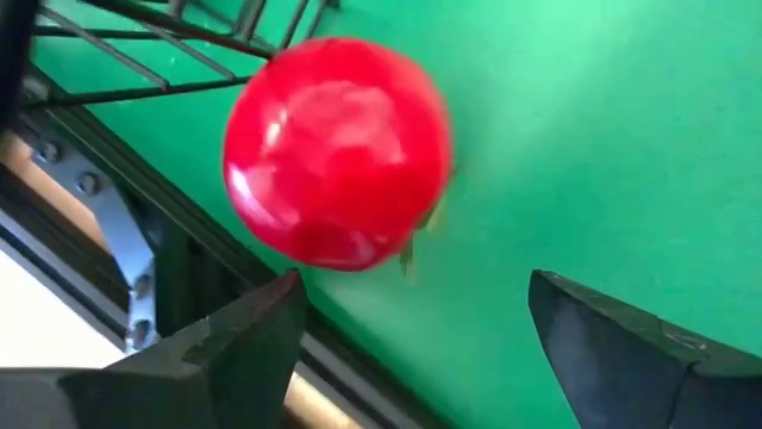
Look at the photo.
how far is the round red tomato at <337, 151> in front of gripper along the direction its pointing
Tell me briefly.
Answer: Still 0.9 cm.
Figure out whether the round red tomato at <337, 151> lies left or right of the hand. Tell me briefly.
Answer: Left, as far as I can tell.
